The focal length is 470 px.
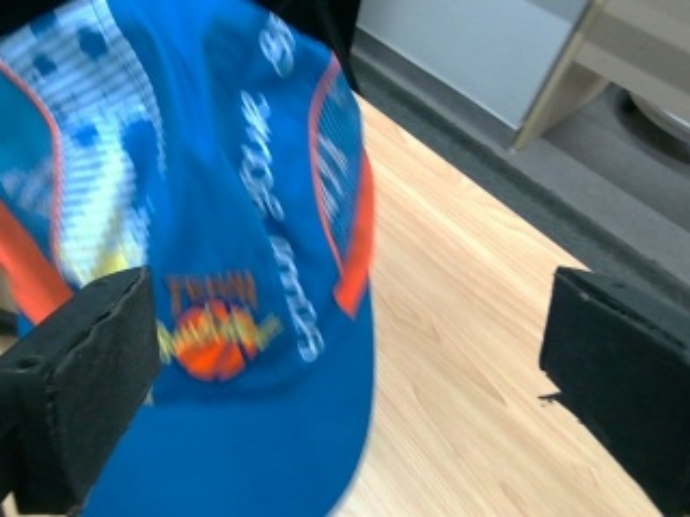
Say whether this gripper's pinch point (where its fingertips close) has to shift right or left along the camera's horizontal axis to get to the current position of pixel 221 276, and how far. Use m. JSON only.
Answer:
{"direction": "left", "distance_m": 0.048}

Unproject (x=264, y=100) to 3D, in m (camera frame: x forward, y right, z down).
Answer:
(0.185, -0.033, -0.063)

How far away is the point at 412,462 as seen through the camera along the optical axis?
0.351 metres

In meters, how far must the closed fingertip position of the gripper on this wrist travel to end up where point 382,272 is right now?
0.342

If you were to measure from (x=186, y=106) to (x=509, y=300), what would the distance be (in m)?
0.373

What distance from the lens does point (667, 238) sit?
145.9 centimetres

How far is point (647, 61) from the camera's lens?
4.038 ft

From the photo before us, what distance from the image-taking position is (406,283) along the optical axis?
1.473 ft

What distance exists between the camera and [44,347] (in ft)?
0.202

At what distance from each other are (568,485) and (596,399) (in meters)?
0.336

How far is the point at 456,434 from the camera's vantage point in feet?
1.214

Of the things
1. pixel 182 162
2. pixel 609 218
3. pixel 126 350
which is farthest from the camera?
pixel 609 218

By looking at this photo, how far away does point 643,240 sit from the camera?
1.435m

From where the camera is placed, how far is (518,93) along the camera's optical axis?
148.2 cm

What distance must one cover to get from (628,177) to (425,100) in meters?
0.716

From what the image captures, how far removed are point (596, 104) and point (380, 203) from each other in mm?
1714

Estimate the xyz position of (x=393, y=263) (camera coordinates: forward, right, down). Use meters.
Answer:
(0.461, 0.046, 0.005)

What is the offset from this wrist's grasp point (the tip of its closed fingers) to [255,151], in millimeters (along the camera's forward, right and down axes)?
(70, -36, -48)

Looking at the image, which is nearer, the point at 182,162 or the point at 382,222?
the point at 182,162

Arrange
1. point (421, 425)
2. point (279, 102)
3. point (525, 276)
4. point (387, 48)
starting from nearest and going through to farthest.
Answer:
point (279, 102) < point (421, 425) < point (525, 276) < point (387, 48)

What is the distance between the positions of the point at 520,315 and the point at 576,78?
4.404 ft

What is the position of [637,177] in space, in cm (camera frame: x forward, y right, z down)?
(161.6, 96.1, -26.7)

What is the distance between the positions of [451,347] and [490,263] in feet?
0.366

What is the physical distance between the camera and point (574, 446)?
14.95 inches

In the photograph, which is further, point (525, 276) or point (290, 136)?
point (525, 276)

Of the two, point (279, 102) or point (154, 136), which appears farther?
point (279, 102)

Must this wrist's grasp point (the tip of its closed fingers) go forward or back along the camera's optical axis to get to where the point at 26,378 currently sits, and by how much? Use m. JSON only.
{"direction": "back", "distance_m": 0.057}
